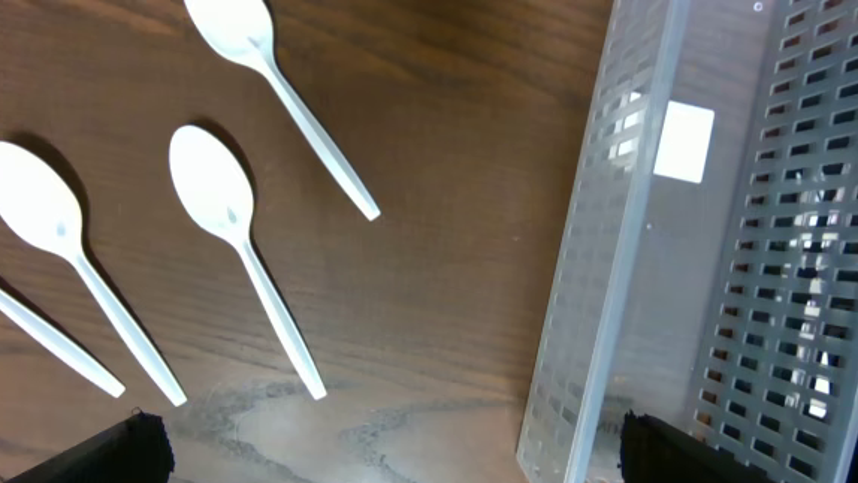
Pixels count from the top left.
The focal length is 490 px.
1. Lateral shift needed to align the end effector with the white spoon located at (247,24)?
left by 76 mm
2. up/down in my cam frame to face the white spoon located at (247,24)
up
3. How much more must the gripper move forward for its fingers to be level with the white spoon located at (247,24)?
221 mm
